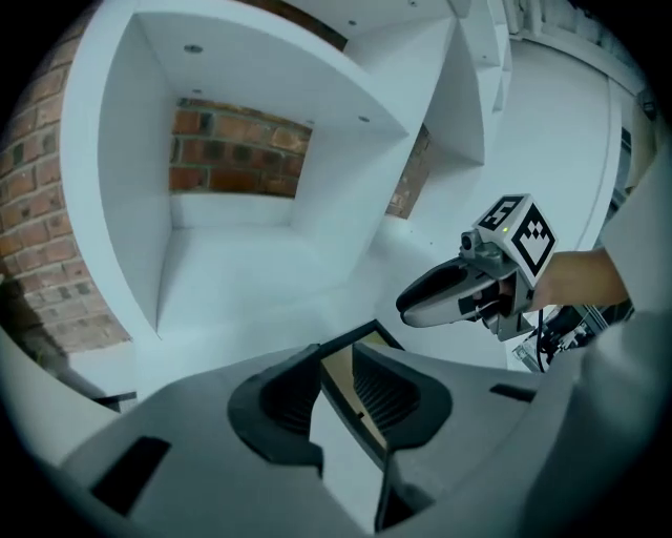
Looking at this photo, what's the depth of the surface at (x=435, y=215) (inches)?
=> 29.4 in
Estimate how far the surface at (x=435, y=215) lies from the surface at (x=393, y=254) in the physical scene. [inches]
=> 18.6 in
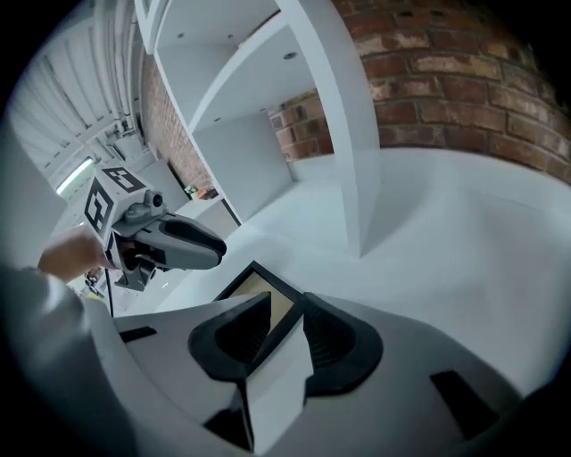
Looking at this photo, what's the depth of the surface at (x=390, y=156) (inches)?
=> 9.2 in
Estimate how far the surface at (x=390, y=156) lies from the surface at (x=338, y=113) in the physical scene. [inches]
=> 10.2 in
